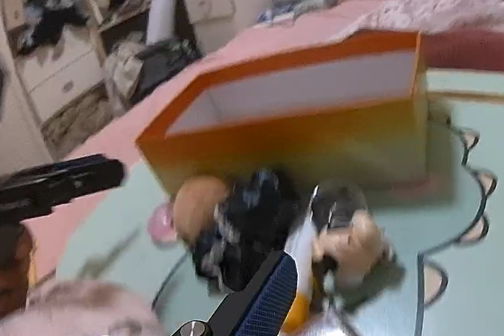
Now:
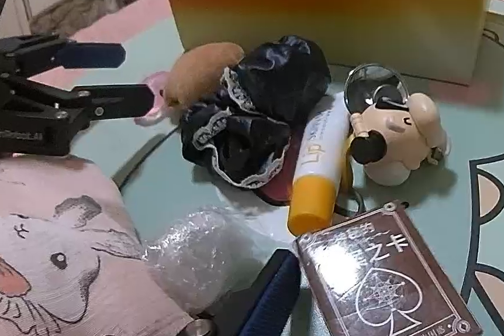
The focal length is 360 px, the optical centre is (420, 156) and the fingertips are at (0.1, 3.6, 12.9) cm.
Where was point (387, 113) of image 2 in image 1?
[336, 235]
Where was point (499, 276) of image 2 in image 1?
out of view
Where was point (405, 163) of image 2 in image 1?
[358, 270]
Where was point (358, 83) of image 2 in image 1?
[319, 203]
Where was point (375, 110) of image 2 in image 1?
[327, 234]
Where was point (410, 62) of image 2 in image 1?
[363, 174]
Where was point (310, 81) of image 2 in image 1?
[282, 208]
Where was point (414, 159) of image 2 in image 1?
[364, 266]
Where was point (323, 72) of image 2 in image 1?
[292, 197]
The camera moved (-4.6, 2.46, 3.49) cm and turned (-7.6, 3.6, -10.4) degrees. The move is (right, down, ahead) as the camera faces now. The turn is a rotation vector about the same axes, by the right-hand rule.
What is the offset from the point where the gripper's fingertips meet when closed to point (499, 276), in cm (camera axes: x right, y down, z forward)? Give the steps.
In image 1: out of view, so can't triangulate
Depth by eye ≈ 12.9 cm
Right of the camera ≈ 3.0 cm
Down from the camera ≈ 4.5 cm
From the fingertips = (right, down, depth) - fingertips = (3.0, 4.5, 12.9) - (0.1, 3.6, 12.9) = (2.9, 0.9, 0.0) cm
Between the fingers? maybe
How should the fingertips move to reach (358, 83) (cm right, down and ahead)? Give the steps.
In image 1: (319, 203)
Lens distortion: small
With the camera's turn undone = (319, 203) rotated by (7.6, -3.6, 10.4) degrees = (292, 134)
Disparity in x = 292 - 358 = -66 px
Pixels from centre = 292 - 420 = -128 px
Depth = (focal length · move right - pixels from centre · move ahead) / disparity = (360 · (-4.6) - (-128) · 3.49) / (-66) = (-1656 - (-446.72)) / (-66) = -1209.28 / (-66) = 18.3 cm
Right of the camera = (x - centre x) · depth / focal length = (358 - 420) · 18.3 / 360 = -3.2 cm
Down from the camera = (y - centre y) · depth / focal length = (83 - 156) · 18.3 / 360 = -3.7 cm
From the fingertips = (right, down, depth) - fingertips = (-3.2, -3.7, 18.3) - (0.1, 3.6, 12.9) = (-3.3, -7.3, 5.4) cm
Between the fingers? no
